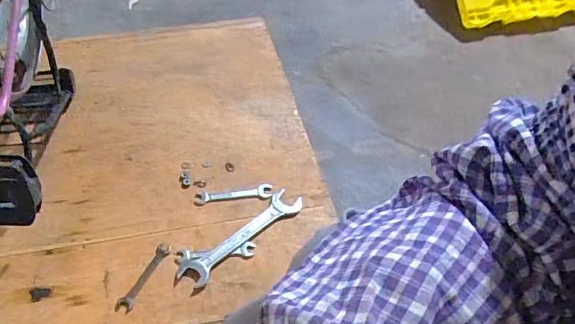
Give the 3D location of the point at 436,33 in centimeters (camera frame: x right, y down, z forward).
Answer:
(39.9, -34.7, 132.6)

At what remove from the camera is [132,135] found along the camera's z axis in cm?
97.4

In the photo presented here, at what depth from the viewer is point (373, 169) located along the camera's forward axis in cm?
102.3

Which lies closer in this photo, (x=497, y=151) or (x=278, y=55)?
(x=497, y=151)

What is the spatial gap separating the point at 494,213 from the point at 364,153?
0.78 meters

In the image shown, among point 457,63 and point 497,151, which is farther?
point 457,63

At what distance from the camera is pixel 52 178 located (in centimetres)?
86.9

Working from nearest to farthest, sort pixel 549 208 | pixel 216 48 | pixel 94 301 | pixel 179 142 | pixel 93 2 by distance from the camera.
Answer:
1. pixel 549 208
2. pixel 94 301
3. pixel 179 142
4. pixel 216 48
5. pixel 93 2

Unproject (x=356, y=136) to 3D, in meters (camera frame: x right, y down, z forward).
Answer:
(0.156, -0.057, 1.085)

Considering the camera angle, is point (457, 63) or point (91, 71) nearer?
point (91, 71)

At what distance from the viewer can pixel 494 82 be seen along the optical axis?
124.1cm

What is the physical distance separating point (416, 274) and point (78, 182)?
81.3 centimetres

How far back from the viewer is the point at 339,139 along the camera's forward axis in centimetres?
106.5

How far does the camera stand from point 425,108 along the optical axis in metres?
1.19

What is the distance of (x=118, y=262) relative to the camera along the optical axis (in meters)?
0.80

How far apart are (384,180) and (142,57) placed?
0.65 m

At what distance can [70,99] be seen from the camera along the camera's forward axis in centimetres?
98.8

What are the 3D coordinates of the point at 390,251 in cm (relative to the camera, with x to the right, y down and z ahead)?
(5.7, 5.1, 25.8)

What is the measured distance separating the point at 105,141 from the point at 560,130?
879 millimetres

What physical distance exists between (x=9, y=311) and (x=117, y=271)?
196 millimetres

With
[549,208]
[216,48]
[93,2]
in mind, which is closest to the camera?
[549,208]

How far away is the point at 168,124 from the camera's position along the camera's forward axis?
1.02 meters

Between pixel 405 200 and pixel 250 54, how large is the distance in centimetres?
89.5
